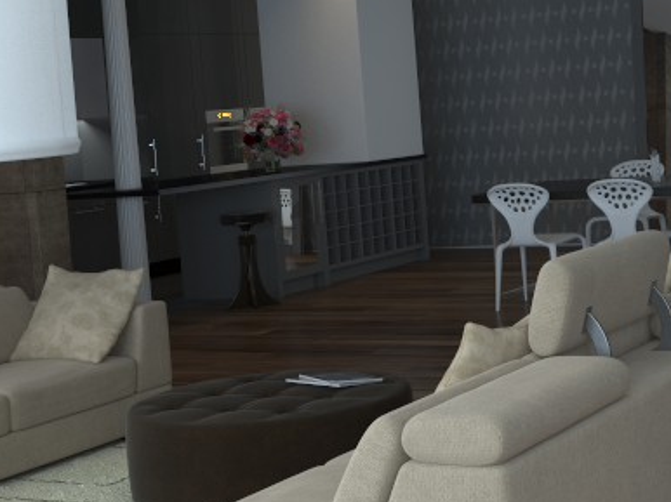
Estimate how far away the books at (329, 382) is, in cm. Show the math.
Edges: (287, 379), (382, 382)
Physical size ≈ 35.7 cm
Size in pixels = √((382 - 287)² + (382 - 379)²) = 95 px
Focal length ≈ 1540 px
Depth = focal length × physical size / size in pixels = 1540 × 35.7 / 95 = 578.7 cm
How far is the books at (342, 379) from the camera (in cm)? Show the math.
Edges: (289, 383), (379, 383)
Physical size ≈ 33.9 cm
Size in pixels = 379 - 289 = 90 px
Depth = focal length × physical size / size in pixels = 1540 × 33.9 / 90 = 580.1 cm
